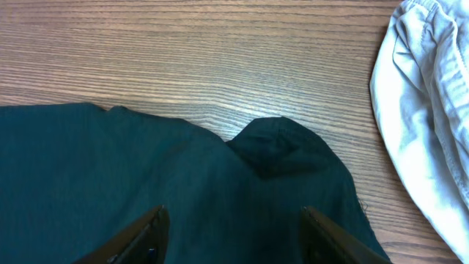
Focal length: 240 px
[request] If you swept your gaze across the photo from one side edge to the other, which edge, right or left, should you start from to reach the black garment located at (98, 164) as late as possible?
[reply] right
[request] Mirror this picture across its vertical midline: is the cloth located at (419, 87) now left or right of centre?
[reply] left
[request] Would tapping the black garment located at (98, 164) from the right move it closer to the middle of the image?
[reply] no
